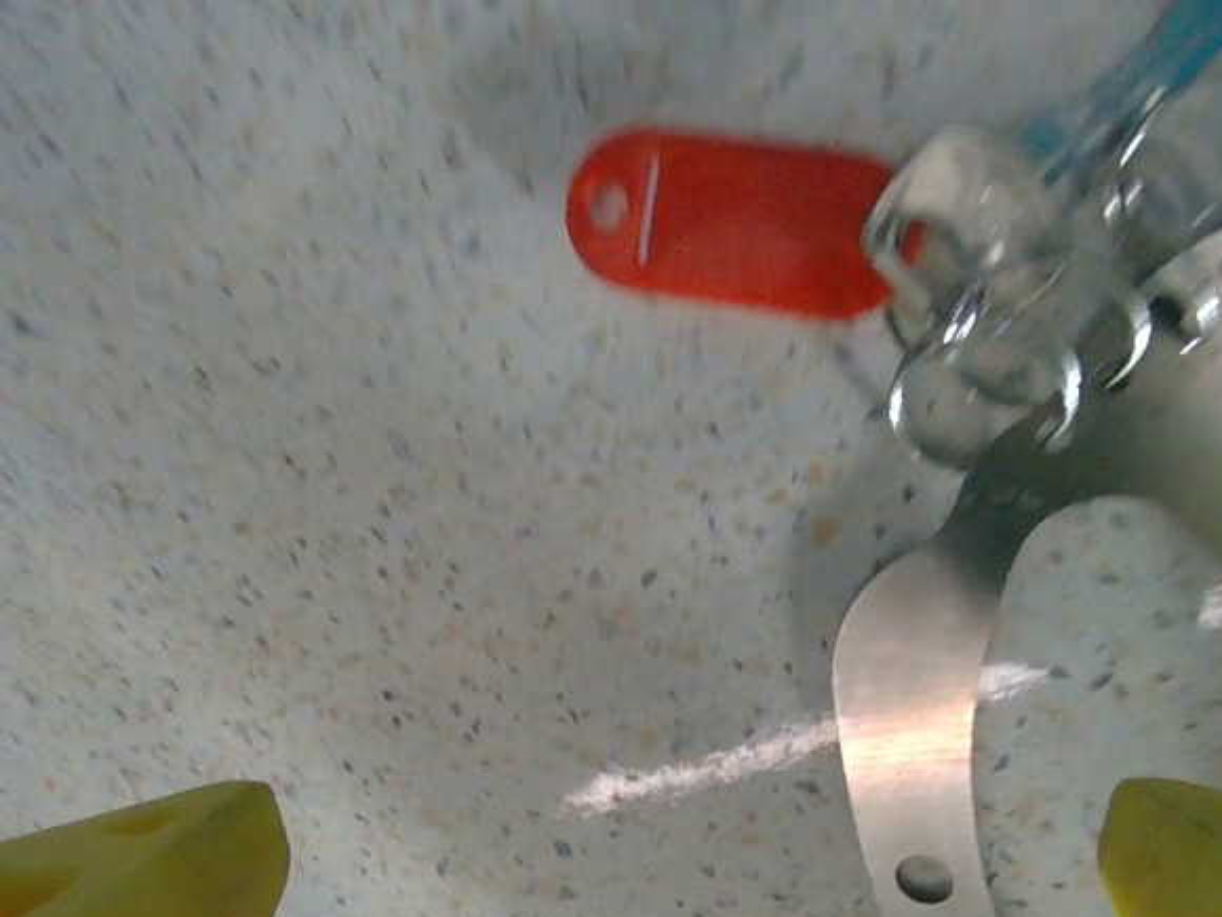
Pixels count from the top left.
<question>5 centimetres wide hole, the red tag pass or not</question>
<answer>yes</answer>
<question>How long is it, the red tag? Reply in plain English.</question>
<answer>Best guess, 4.1 centimetres.</answer>
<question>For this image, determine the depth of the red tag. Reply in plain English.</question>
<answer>11.3 centimetres.</answer>
